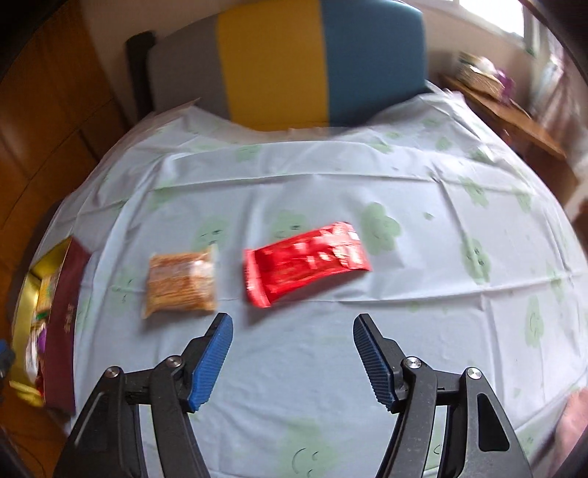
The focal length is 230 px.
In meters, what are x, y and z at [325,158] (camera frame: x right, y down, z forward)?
(0.047, -0.141, 0.300)

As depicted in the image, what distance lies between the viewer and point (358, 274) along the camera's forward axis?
205 millimetres

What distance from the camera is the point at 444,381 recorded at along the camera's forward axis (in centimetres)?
6.2

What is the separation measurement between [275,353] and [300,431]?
7.1 cm

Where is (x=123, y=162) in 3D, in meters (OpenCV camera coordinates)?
(-0.403, -0.226, 0.393)

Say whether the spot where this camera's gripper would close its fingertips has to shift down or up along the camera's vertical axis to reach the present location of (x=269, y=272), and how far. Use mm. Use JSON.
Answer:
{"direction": "up", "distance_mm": 22}

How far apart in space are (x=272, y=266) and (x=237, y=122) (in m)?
0.790

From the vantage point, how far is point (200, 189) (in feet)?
0.960

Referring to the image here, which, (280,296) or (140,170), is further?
(140,170)

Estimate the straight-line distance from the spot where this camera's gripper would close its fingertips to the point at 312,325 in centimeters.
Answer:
6.3

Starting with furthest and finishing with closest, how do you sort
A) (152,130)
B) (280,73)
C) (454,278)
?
(280,73) > (152,130) > (454,278)

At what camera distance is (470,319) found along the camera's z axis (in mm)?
163

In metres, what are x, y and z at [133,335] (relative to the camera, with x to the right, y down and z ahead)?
(-0.173, 0.085, 0.190)

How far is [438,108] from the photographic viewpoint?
0.464 meters

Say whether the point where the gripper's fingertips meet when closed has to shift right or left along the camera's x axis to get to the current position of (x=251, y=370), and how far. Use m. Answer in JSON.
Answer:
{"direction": "left", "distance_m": 0.036}

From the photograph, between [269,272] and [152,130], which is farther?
[152,130]

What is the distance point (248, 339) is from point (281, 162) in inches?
9.43

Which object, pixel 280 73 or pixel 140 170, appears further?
pixel 280 73

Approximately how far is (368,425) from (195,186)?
34.9 cm

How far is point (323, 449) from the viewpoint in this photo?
0.126 metres

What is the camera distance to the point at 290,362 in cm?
17.1

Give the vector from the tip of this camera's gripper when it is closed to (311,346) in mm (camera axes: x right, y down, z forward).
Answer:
(14, 38, 48)

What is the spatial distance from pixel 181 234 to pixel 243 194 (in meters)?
0.094

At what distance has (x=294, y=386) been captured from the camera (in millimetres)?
160

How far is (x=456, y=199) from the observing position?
0.239m

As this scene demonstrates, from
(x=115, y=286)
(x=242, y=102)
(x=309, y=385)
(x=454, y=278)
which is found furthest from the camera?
(x=242, y=102)

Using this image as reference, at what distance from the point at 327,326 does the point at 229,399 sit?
106 mm
